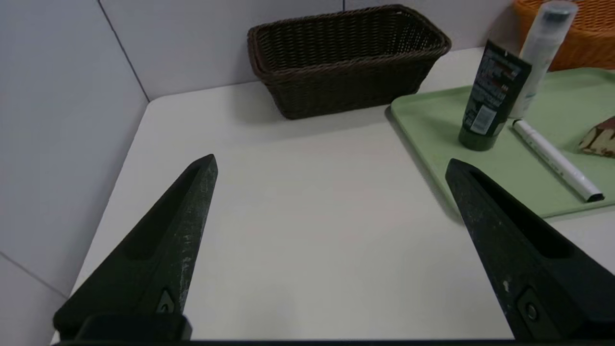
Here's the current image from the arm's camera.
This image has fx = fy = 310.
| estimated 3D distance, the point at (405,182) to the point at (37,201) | 42 centimeters |
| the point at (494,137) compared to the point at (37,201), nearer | the point at (37,201) |
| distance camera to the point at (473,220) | 10 centimeters |
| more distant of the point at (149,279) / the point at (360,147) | the point at (360,147) |
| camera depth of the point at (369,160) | 43 centimeters |
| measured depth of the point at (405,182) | 39 centimeters |
